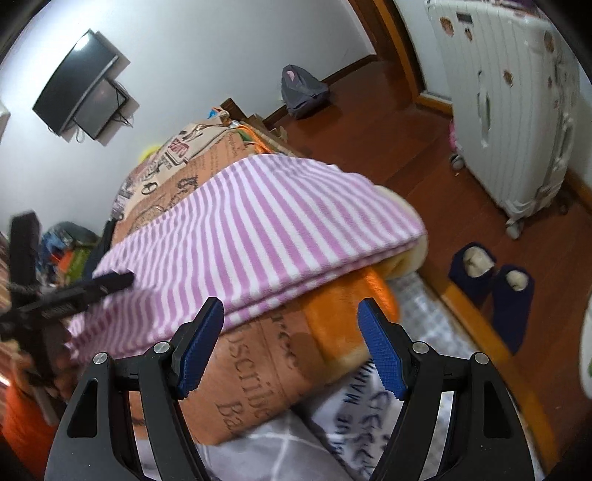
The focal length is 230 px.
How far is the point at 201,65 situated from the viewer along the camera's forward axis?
113.8 centimetres

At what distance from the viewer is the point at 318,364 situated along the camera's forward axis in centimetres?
13.6

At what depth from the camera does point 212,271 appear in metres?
0.18

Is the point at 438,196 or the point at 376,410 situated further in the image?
the point at 438,196

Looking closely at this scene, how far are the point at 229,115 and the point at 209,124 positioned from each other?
1.304ft

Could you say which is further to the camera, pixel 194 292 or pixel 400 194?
pixel 400 194

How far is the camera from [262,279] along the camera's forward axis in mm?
156

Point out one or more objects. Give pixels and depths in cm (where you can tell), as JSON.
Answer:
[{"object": "screen", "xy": [78, 86]}, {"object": "striped cloth", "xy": [259, 229], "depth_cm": 18.8}]

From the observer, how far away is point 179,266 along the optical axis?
8.12 inches

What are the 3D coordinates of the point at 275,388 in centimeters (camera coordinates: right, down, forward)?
(-0.9, 9.3, 12.9)

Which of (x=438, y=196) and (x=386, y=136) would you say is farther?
(x=386, y=136)

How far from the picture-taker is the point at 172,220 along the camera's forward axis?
0.962 feet

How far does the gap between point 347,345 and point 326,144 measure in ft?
3.81

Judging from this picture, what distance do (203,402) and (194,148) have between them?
52.1 cm

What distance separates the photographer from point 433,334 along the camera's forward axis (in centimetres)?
17.4

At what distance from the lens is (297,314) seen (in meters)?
0.15

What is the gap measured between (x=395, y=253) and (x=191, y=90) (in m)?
1.73

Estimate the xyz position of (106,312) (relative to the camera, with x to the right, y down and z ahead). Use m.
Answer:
(-0.205, 0.075, 0.188)
